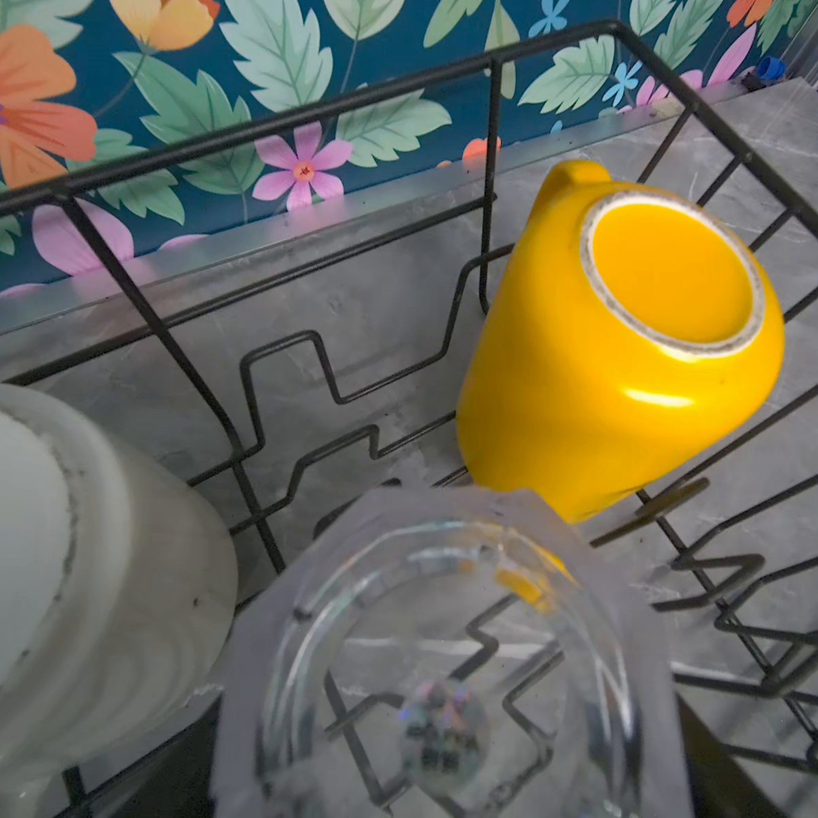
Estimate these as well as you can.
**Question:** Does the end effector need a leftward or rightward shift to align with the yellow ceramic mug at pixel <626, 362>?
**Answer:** right

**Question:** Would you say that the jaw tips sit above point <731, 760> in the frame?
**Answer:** yes

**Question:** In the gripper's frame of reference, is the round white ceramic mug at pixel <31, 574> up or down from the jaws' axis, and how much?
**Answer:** up: 2.1 cm

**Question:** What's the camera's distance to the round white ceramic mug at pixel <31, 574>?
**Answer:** around 9.0 cm

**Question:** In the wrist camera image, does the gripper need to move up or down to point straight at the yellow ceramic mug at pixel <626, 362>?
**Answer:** up

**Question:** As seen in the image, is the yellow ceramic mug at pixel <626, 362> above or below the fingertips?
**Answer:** above

